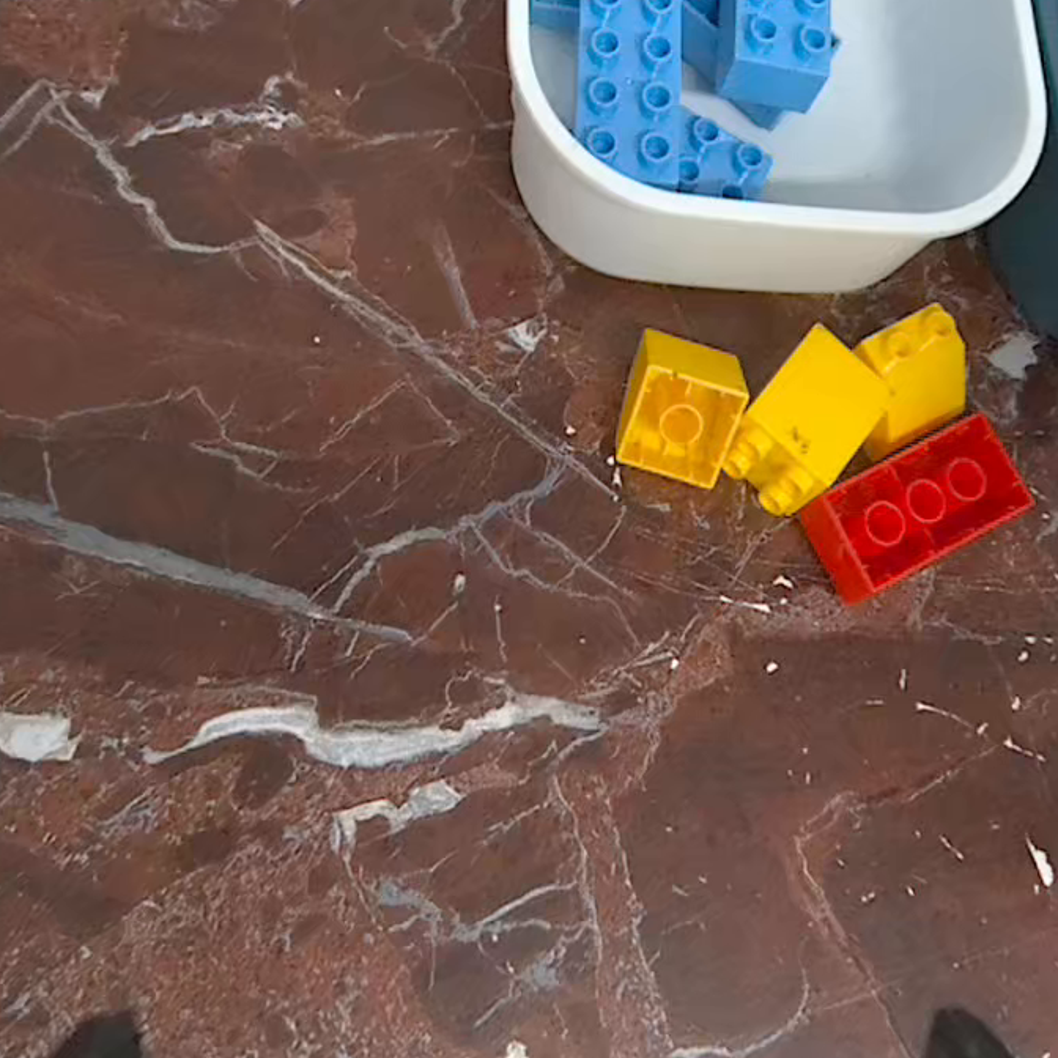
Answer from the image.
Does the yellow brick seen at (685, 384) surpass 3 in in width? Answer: No.
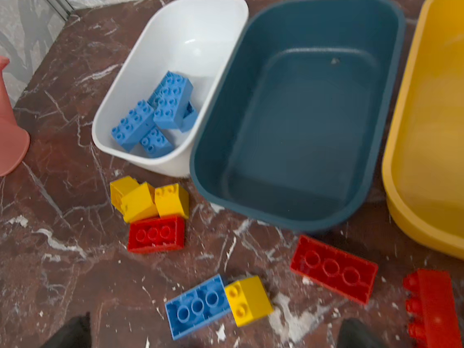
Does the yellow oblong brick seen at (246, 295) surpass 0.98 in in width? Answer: Yes.
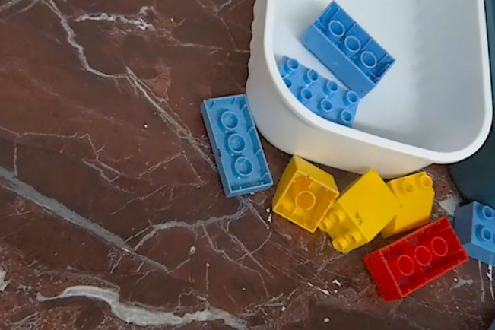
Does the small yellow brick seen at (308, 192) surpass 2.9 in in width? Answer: No.
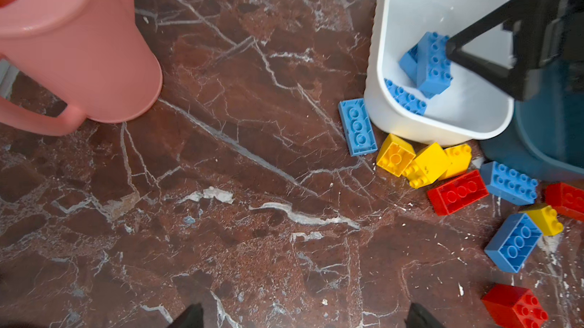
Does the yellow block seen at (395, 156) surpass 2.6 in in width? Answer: No.
